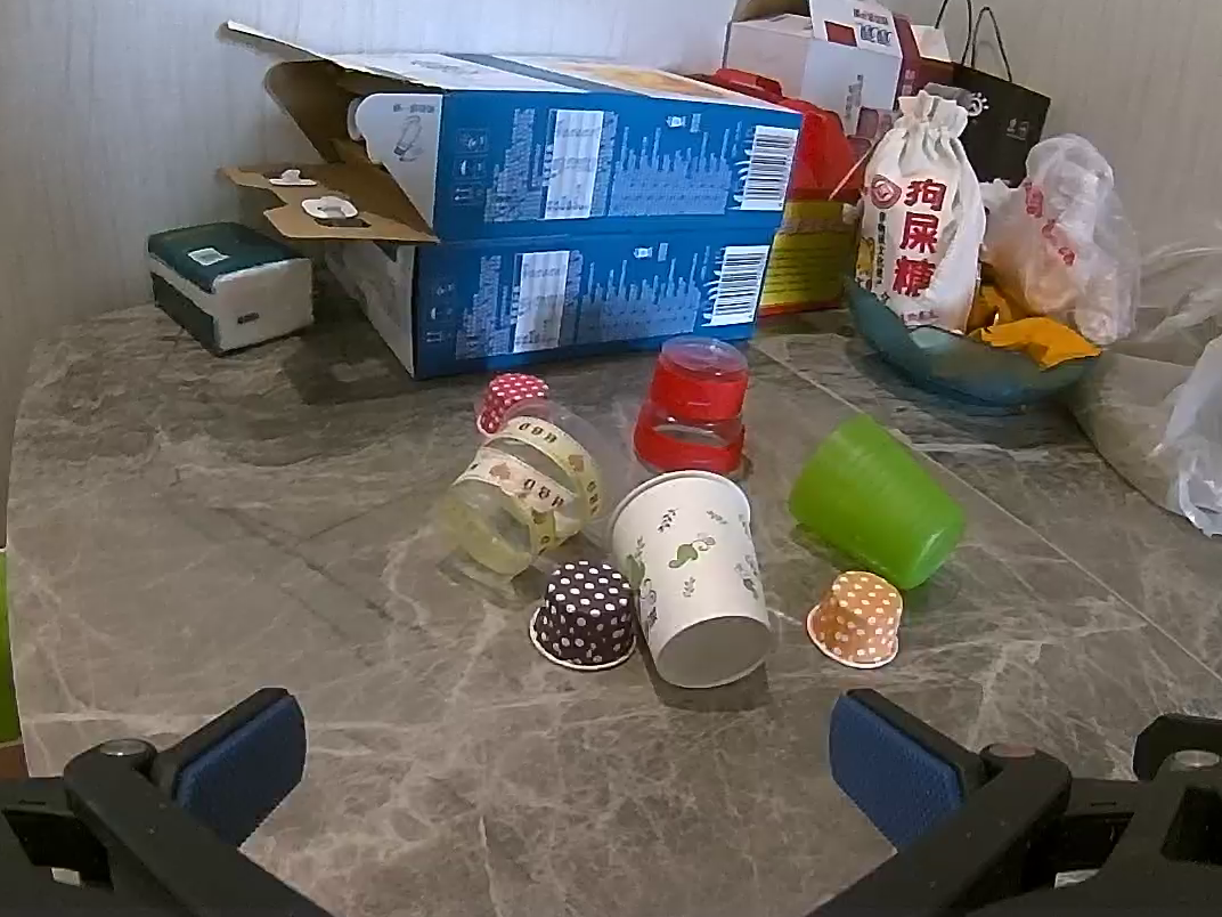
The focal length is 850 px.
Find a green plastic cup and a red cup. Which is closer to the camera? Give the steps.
Green plastic cup: at (878, 502), depth ≈ 43.3 cm
Red cup: at (691, 404), depth ≈ 49.4 cm
Depths: 43.3 < 49.4
Answer: green plastic cup
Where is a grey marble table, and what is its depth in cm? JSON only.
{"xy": [201, 516], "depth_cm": 44.1}
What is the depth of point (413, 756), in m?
0.329
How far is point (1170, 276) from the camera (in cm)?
61.6
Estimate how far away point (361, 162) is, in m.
0.644
